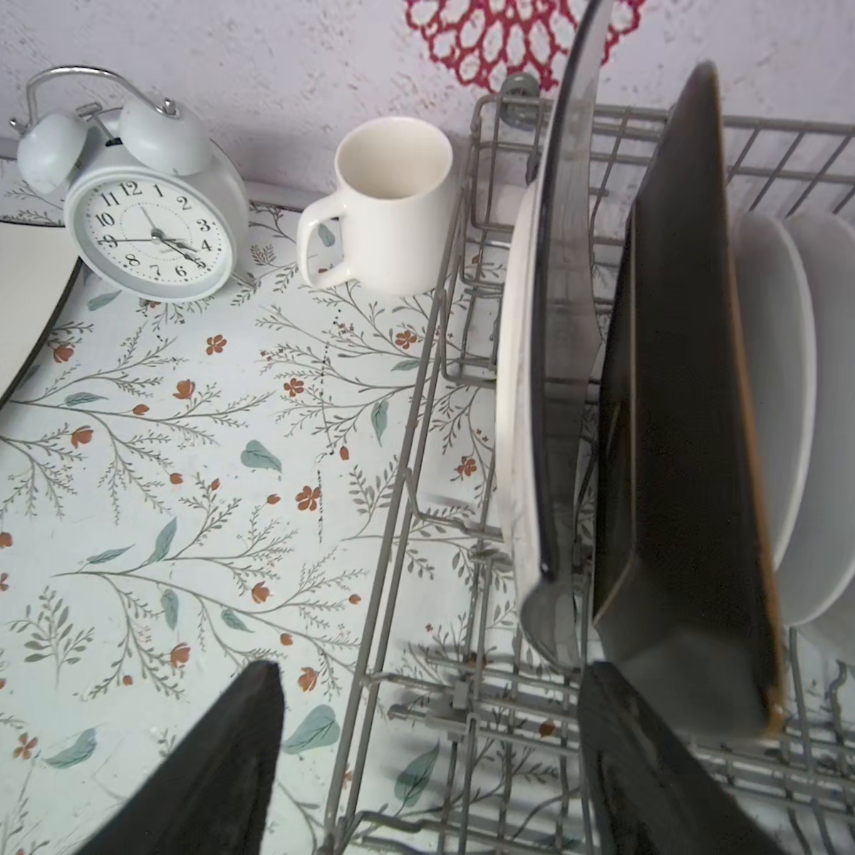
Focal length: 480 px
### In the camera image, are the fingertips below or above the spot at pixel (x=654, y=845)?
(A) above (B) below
(A) above

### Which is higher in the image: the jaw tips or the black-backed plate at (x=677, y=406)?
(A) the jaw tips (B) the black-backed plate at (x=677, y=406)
(B) the black-backed plate at (x=677, y=406)

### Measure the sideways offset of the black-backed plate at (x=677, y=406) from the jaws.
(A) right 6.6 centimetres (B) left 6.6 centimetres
(A) right 6.6 centimetres

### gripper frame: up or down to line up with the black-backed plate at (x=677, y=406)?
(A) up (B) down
(A) up

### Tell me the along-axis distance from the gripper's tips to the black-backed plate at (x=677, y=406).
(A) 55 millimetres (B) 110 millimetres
(A) 55 millimetres

